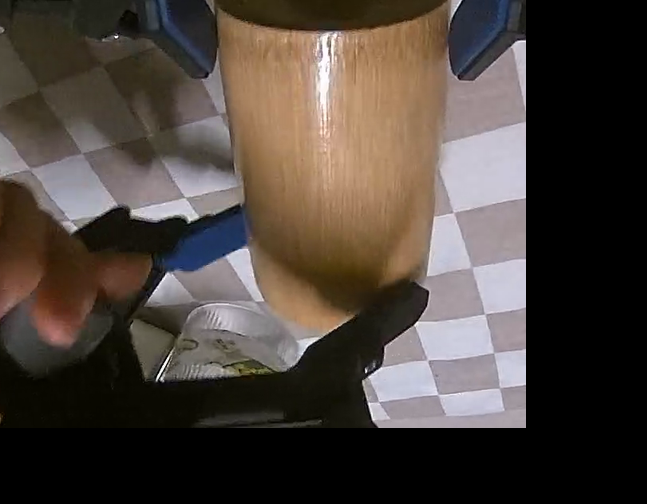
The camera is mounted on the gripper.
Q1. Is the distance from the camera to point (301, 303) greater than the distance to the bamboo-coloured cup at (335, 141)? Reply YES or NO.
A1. YES

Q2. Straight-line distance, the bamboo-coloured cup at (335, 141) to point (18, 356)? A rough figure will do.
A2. roughly 10 cm

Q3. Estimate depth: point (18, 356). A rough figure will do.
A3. roughly 15 cm

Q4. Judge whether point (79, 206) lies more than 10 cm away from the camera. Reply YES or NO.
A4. YES

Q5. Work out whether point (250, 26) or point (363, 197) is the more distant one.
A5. point (363, 197)

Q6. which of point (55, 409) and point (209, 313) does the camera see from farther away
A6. point (209, 313)

